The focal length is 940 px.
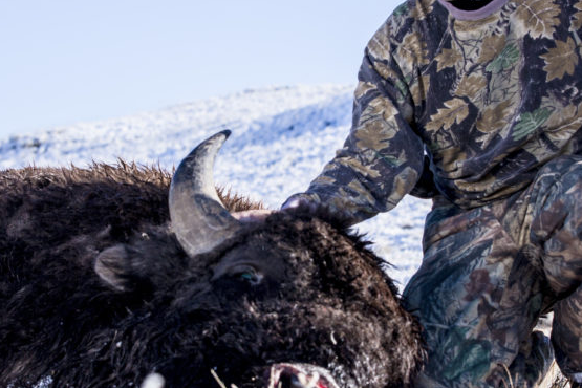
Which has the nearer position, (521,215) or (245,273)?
(245,273)

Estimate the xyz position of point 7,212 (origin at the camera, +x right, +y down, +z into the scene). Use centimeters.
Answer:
(-133, 9, 445)

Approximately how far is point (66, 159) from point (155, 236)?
21.2 meters

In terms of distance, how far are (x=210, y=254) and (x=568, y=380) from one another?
1844mm

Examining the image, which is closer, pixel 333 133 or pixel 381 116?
pixel 381 116

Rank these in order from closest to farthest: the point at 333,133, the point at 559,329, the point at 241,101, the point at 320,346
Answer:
the point at 320,346 < the point at 559,329 < the point at 333,133 < the point at 241,101

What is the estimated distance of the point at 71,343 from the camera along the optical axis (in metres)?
3.78

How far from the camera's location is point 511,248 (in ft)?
14.5

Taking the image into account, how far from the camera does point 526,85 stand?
14.6 feet

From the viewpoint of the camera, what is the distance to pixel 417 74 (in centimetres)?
466

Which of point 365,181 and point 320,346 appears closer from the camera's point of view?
point 320,346

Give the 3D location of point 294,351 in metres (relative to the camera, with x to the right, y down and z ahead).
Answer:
(0.01, 0.54, 3.24)

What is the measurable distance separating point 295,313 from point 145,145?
23733 mm

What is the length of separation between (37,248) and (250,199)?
1112mm

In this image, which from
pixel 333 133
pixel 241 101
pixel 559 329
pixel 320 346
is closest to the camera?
pixel 320 346

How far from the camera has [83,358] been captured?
3693 millimetres

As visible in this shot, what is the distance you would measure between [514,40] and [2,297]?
103 inches

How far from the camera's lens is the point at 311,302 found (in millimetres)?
3403

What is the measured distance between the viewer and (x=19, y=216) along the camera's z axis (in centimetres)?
440

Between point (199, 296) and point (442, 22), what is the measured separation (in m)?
1.95

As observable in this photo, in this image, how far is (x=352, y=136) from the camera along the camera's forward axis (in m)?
4.60

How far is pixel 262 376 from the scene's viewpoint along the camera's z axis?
315 centimetres

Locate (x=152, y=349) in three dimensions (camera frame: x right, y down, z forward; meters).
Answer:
(-0.52, 0.58, 3.55)
